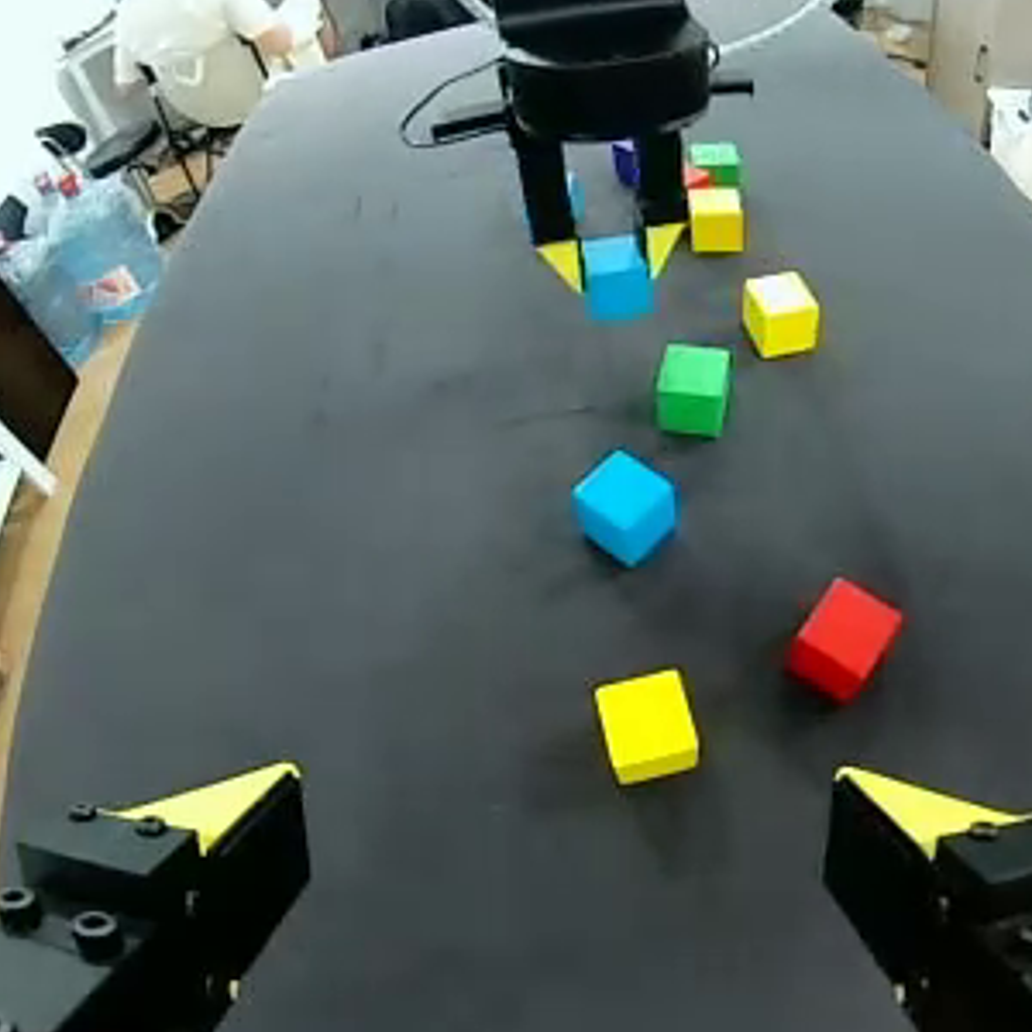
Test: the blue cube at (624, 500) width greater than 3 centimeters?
yes
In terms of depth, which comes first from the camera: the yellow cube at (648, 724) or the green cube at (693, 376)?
The yellow cube is in front.
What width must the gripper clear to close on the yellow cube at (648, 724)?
Best guess: 3.0 centimeters.
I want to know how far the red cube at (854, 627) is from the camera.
Roughly 24.8 centimeters.
